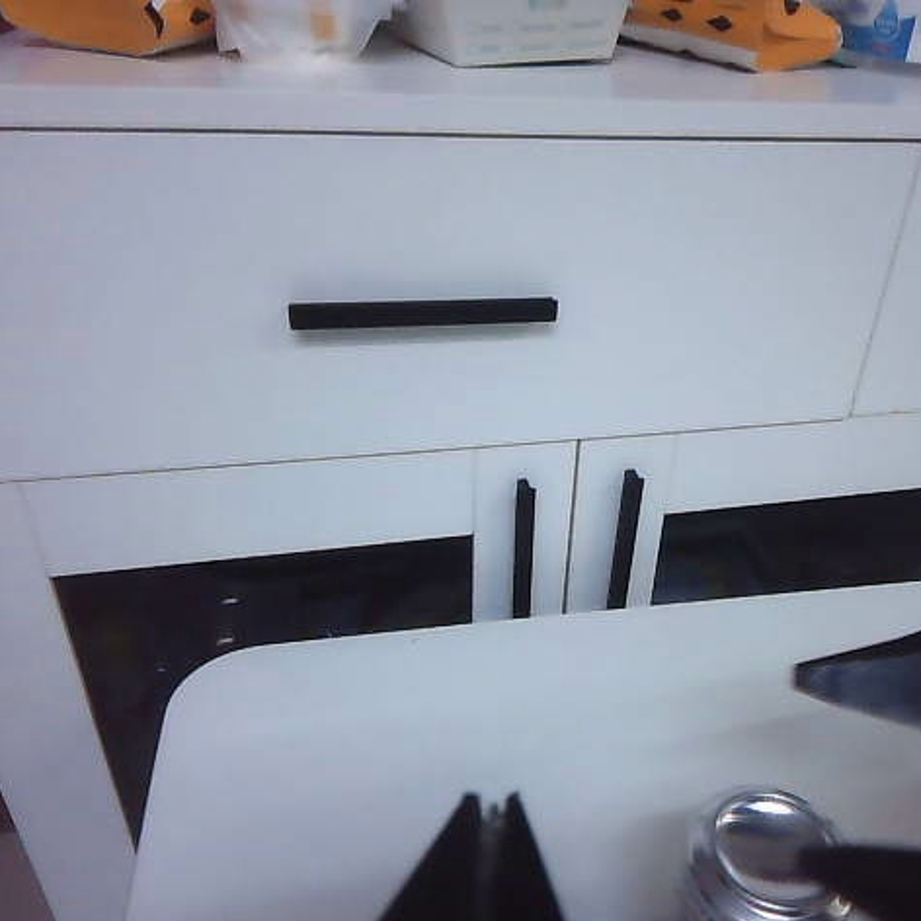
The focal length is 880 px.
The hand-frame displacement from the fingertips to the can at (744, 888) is 69 mm to the right, 211 mm down and 146 mm forward.
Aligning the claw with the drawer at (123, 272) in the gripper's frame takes 226 mm to the left and 53 mm down.
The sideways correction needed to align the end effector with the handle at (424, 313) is 80 mm to the left.
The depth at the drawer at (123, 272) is 456 mm.
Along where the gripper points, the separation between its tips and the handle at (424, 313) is 411 mm.
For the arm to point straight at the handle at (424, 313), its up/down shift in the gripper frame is 84 mm down.
